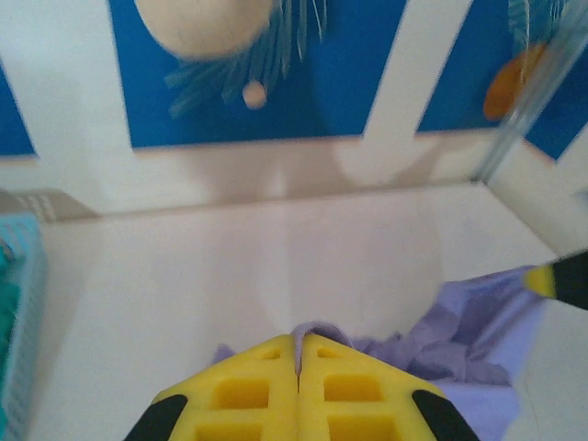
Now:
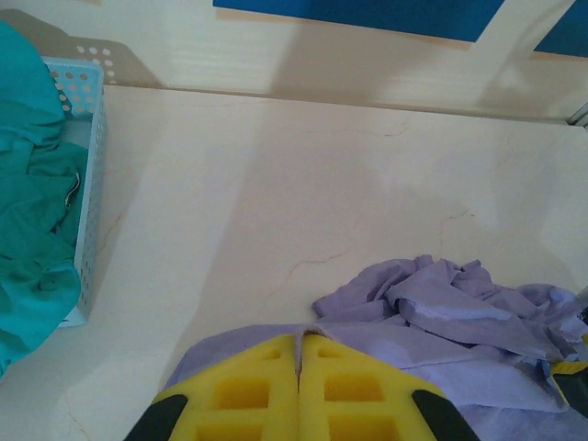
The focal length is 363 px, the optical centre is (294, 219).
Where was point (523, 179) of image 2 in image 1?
[435, 238]
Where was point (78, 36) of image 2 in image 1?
[17, 190]
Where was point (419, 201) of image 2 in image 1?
[340, 277]
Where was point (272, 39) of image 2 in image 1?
[188, 163]
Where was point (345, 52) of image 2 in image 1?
[255, 162]
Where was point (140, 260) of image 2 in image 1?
[75, 382]
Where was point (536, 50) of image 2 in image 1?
[418, 130]
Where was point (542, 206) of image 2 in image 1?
[455, 259]
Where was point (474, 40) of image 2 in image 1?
[360, 132]
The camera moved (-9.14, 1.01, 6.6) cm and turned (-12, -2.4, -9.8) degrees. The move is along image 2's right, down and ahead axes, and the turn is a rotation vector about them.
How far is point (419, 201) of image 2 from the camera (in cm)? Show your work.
Same point in image 1: (340, 277)
Lens distortion: small
Without the rotation = (340, 277) rotated by (12, 2.4, 9.8) degrees = (351, 209)
Shift in x = 351 − 419 = -68 px
Pixels from centre = 351 − 294 = 57 px
Depth = (focal length × move right − pixels from centre × move ahead) / shift = (363 × (-9.14) − 57 × 6.6) / (-68) = (-3317.82 − 376.2) / (-68) = -3694.02 / (-68) = 54.3 cm
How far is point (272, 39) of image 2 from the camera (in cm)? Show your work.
Same point in image 1: (188, 163)
Lens distortion: small
Without the rotation = (188, 163) rotated by (12, 2.4, 9.8) degrees = (217, 65)
Shift in x = 217 − 272 = -55 px
Pixels from centre = 217 − 294 = -77 px
Depth = (focal length × move right − pixels from centre × move ahead) / shift = (363 × (-9.14) − (-77) × 6.6) / (-55) = (-3317.82 − (-508.2)) / (-55) = -2809.62 / (-55) = 51.1 cm
